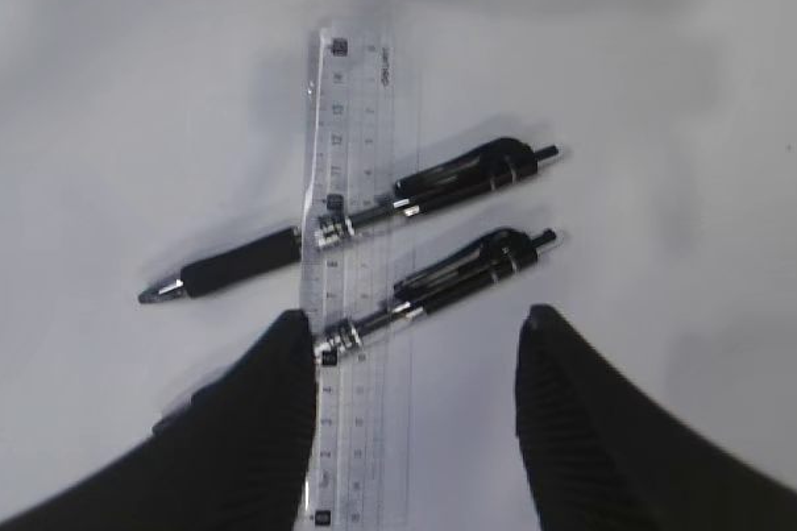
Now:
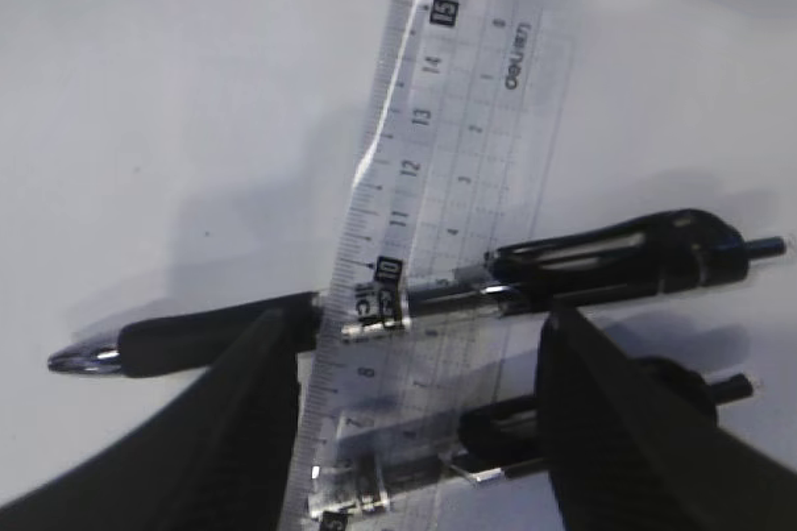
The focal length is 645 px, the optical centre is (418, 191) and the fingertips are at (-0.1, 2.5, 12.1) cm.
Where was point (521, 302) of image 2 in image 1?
[416, 209]
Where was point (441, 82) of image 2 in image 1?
[345, 88]
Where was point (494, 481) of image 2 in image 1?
[420, 317]
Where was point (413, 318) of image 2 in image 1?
[355, 229]
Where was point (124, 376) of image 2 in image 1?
[187, 298]
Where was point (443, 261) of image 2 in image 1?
[365, 191]
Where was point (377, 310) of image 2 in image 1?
[332, 227]
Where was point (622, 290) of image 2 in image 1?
[472, 190]
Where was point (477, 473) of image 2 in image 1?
[410, 313]
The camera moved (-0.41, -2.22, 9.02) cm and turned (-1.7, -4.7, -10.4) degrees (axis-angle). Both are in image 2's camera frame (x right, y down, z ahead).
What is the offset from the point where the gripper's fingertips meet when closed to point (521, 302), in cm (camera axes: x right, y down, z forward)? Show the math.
Match in image 1: (416, 209)
Lens distortion: small
Without the rotation = (416, 209) rotated by (1.7, 4.7, 10.4) degrees = (467, 194)
Disparity in y = 194 - 302 = -108 px
Pixels from centre = 194 - 191 = 3 px
Depth = (focal length * move down - pixels from centre * move ahead) / disparity = (645 * (-2.22) - 3 * 9.02) / (-108) = (-1431.9 - 27.06) / (-108) = -1458.96 / (-108) = 13.5 cm
Right of the camera = (x - centre x) * depth / focal length = (521 - 418) * 13.5 / 645 = 2.2 cm
Down from the camera = (y - centre y) * depth / focal length = (302 - 191) * 13.5 / 645 = 2.3 cm
From the fingertips = (right, down, depth) - fingertips = (2.2, 2.3, 13.5) - (-0.1, 2.5, 12.1) = (2.3, -0.2, 1.4) cm
Between the fingers? maybe
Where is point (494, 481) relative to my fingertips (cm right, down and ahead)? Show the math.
Match in image 1: (420, 317)
Lens distortion: small
Without the rotation = (420, 317) rotated by (1.7, 4.7, 10.4) degrees = (452, 301)
Disparity in y = 301 - 481 = -180 px
Pixels from centre = 301 - 191 = 110 px
Depth = (focal length * move down - pixels from centre * move ahead) / disparity = (645 * (-2.22) - 110 * 9.02) / (-180) = (-1431.9 - 992.2) / (-180) = -2424.1 / (-180) = 13.5 cm
Right of the camera = (x - centre x) * depth / focal length = (494 - 418) * 13.5 / 645 = 1.6 cm
Down from the camera = (y - centre y) * depth / focal length = (481 - 191) * 13.5 / 645 = 6.1 cm
From the fingertips = (right, down, depth) - fingertips = (1.6, 6.1, 13.5) - (-0.1, 2.5, 12.1) = (1.7, 3.6, 1.4) cm
Between the fingers? no
